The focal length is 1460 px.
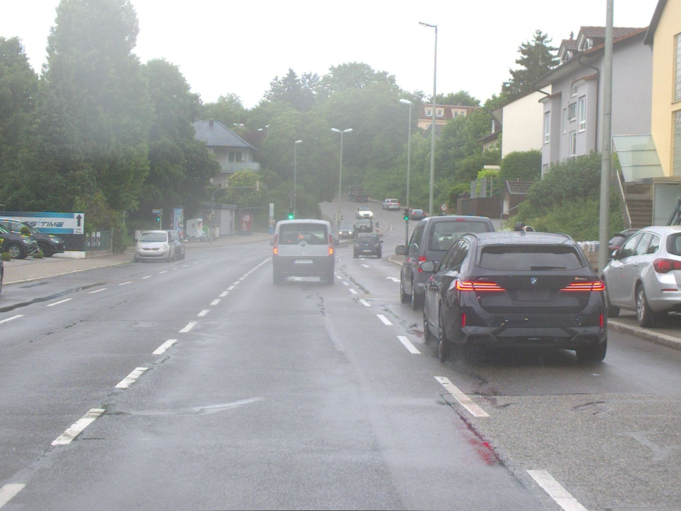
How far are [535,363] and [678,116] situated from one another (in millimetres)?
40369

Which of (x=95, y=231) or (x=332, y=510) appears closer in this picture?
(x=332, y=510)

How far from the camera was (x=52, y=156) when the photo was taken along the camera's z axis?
73.1m

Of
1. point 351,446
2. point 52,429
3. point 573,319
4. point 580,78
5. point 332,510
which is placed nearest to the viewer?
point 332,510

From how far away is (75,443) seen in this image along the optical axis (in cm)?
1059

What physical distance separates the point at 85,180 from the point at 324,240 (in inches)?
1391

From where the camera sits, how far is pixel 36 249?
203 ft

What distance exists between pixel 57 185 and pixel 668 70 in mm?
31566

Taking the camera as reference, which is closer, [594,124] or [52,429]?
[52,429]

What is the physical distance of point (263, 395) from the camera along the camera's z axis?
13739 millimetres

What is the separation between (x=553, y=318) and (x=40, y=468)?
7526 mm

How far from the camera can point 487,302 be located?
15.8 meters

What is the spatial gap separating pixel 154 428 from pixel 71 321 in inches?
543

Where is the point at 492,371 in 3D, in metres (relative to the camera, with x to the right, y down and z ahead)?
(1.64, 1.25, 15.78)

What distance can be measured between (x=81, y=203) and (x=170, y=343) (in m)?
54.2

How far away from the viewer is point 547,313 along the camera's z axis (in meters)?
15.7

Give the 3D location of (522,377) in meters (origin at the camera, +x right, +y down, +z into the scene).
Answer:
(1.95, 1.30, 15.66)

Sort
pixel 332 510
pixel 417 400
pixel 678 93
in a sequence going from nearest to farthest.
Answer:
pixel 332 510 < pixel 417 400 < pixel 678 93

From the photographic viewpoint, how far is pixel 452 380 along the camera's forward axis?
14948mm

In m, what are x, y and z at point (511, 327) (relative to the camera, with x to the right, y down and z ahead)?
(1.82, 0.76, 15.57)

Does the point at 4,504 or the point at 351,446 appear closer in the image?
the point at 4,504

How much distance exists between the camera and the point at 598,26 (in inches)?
2785

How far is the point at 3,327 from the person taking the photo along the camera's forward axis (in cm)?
2336
